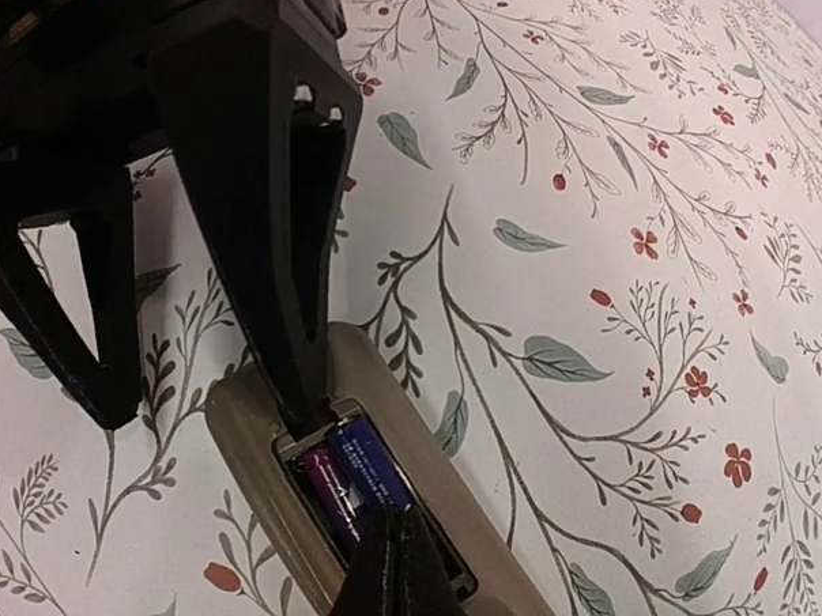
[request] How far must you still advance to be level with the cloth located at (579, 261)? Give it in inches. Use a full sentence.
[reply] The remaining forward travel before the fingers are even with the cloth located at (579, 261) is 3.2 inches.
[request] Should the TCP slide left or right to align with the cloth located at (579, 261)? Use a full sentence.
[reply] In this image, the cloth located at (579, 261) sits on the gripper's right.
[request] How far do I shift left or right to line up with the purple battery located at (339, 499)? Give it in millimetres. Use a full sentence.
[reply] With respect to the gripper tips, the lateral displacement of the purple battery located at (339, 499) is 13 millimetres to the left.
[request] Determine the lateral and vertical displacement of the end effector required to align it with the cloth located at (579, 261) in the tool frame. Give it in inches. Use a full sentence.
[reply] Aligning the claw with the cloth located at (579, 261) in gripper coordinates takes 2.6 inches to the right and 1.1 inches up.
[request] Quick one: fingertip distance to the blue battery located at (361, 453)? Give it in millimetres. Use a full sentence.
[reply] The blue battery located at (361, 453) sits 18 millimetres from the gripper's fingertips.
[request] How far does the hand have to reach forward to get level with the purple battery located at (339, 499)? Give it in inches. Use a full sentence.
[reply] The forward distance from the fingertips along the approach axis to the purple battery located at (339, 499) is 0.2 inches.
